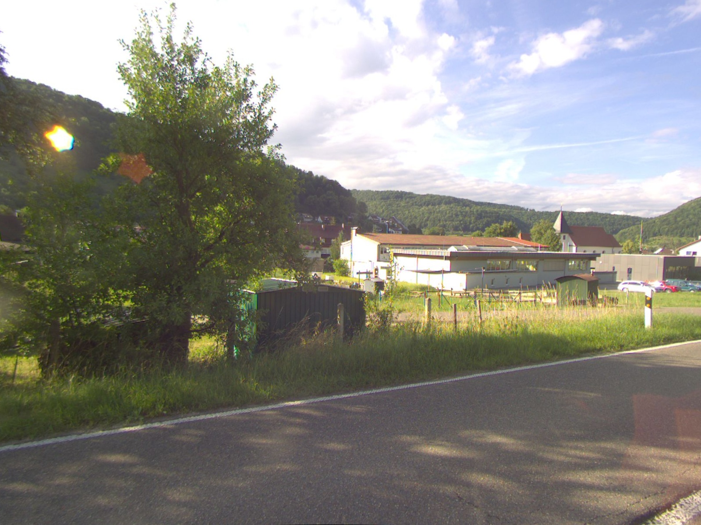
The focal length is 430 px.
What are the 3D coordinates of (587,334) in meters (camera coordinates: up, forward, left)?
(-1.37, 8.67, -4.65)

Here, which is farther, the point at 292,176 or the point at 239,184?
the point at 292,176

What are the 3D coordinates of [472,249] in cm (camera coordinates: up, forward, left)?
(175, 5942, -1657)

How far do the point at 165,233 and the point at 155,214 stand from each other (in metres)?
1.05

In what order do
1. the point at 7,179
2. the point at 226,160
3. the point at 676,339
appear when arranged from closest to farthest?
the point at 7,179 → the point at 226,160 → the point at 676,339

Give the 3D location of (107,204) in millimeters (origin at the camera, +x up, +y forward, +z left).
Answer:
(793, 6051, 3483)

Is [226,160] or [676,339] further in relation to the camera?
[676,339]

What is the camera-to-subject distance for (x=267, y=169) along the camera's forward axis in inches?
284

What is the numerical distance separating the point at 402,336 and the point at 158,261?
3.81m

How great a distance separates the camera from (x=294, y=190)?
24.0 ft

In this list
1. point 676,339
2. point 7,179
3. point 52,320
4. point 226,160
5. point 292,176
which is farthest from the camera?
point 676,339

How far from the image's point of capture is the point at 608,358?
714 centimetres

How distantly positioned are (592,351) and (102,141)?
841cm

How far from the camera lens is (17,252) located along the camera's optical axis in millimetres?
6562

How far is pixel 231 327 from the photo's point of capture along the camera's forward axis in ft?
19.4

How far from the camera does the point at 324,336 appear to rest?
738 cm

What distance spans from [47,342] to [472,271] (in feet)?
180

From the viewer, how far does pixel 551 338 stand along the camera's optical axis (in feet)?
26.3

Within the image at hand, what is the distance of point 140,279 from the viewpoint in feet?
19.3

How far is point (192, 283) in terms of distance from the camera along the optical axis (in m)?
5.54

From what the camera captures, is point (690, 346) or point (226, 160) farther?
point (690, 346)

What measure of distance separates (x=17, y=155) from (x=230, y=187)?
452 cm

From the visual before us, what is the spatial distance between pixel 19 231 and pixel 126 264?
134cm
